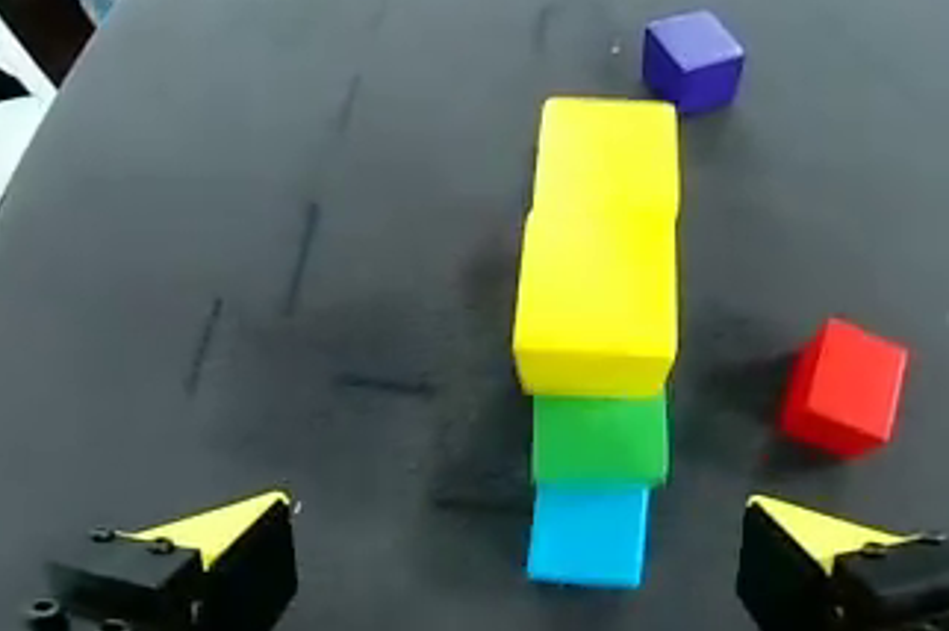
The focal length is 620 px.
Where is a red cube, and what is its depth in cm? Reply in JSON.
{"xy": [850, 375], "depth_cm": 16.5}
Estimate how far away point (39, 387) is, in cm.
21.6
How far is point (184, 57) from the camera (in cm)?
29.9
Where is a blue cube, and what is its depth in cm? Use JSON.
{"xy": [587, 529], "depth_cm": 15.3}
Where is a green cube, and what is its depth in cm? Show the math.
Pixel: (587, 440)
Edges: (534, 440), (667, 440)
Size in pixels = 667 - 534 = 133 px
Real size ≈ 3.0 cm
Distance = focal length * real size / size in pixels = 620 * 3.0 / 133 = 14.0 cm
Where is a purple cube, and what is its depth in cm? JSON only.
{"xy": [694, 57], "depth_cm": 22.4}
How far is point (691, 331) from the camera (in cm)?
20.7
